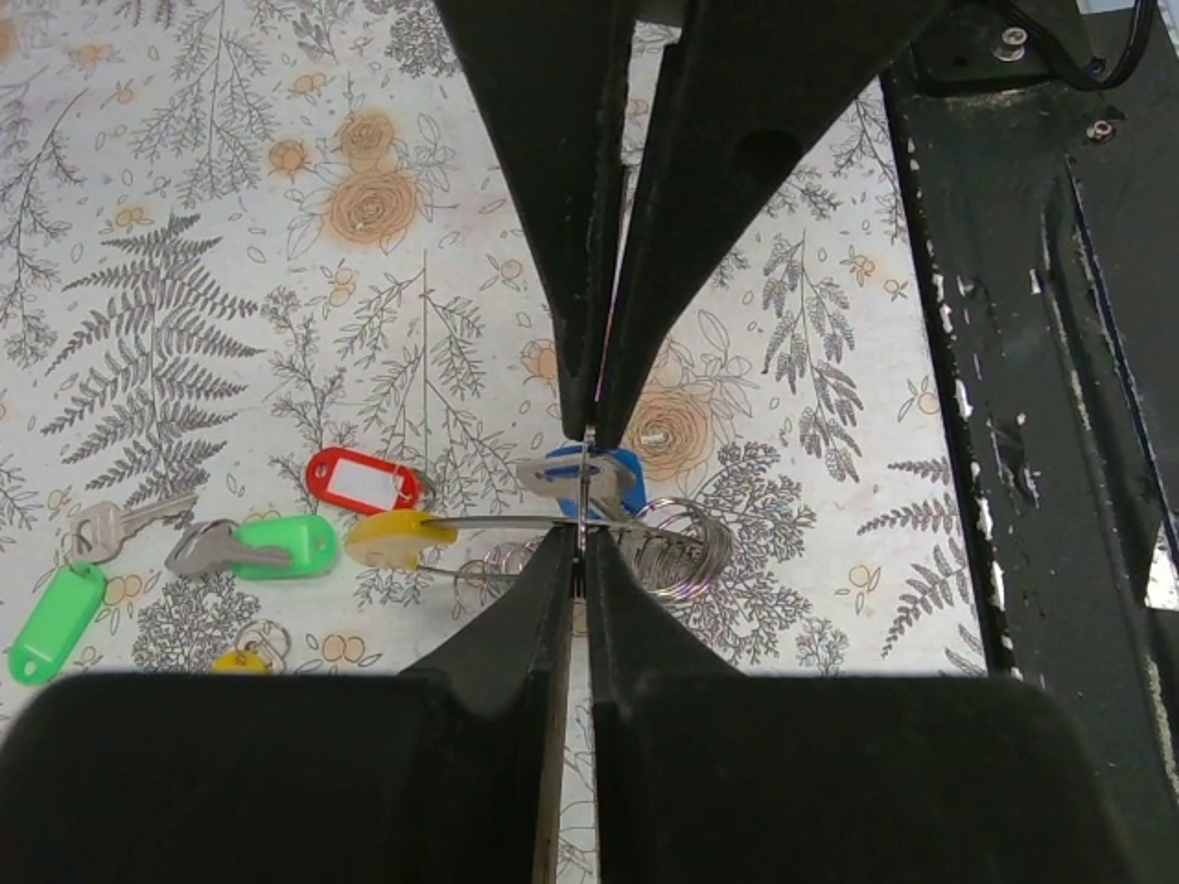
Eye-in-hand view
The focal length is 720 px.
<question>If the bright green tag located at [304, 535] were pushed sideways toward the image's middle, would it go left or right? Format: JSON</question>
<answer>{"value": "right"}</answer>
<question>Using a camera frame where z increases straight out from the lens, is the z value of the bright green tag located at [304, 535] smaller than that of the yellow tag located at [391, 538]? Format: JSON</question>
<answer>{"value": "no"}</answer>
<question>Sweeping sideways from the photo's centre, which direction gets you to the edge without ever passing the red tag located at [361, 483], left or right? Format: JSON</question>
<answer>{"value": "right"}</answer>
<question>Suppose the planner flips the frame vertically. Which side, left or right, holds the bright green tag located at [304, 535]? Format: JSON</question>
<answer>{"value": "left"}</answer>
